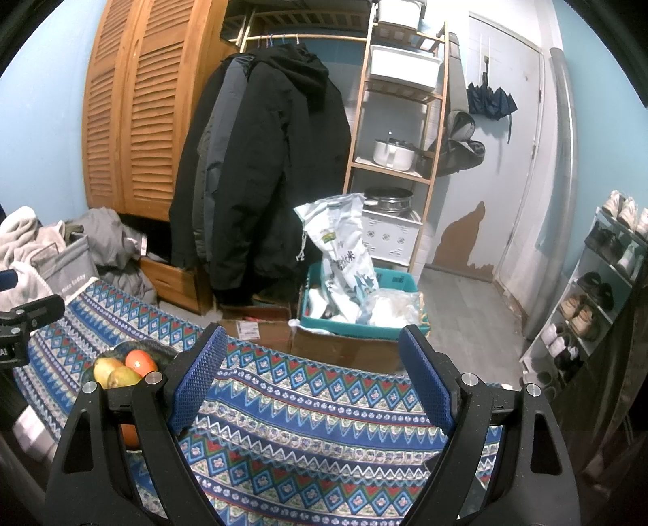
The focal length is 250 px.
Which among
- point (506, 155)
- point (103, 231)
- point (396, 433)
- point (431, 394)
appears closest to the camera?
point (431, 394)

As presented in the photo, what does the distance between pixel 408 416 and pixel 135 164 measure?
1137 mm

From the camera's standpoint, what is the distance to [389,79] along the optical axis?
0.61m

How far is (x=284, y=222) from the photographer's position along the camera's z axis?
0.71 metres

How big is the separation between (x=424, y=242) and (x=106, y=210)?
4.790ft

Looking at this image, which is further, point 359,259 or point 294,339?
point 359,259

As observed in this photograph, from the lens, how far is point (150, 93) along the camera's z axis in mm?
588

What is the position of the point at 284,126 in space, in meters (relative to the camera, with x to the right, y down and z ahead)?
(-0.081, -0.374, 0.615)

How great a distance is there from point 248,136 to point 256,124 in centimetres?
4.0

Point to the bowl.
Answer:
[156, 348]

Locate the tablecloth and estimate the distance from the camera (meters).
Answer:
(324, 412), 0.377 meters

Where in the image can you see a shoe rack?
[599,283]

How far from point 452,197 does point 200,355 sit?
68.32 inches

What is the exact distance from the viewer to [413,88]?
2.101 ft

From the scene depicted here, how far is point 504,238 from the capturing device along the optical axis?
1.46 metres

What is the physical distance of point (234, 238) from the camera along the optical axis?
2.150 feet

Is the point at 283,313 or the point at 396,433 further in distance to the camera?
the point at 283,313

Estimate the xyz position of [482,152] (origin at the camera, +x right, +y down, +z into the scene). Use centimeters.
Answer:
(57.4, -37.1, 64.8)

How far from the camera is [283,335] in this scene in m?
0.84

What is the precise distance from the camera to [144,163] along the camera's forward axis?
28.41 inches
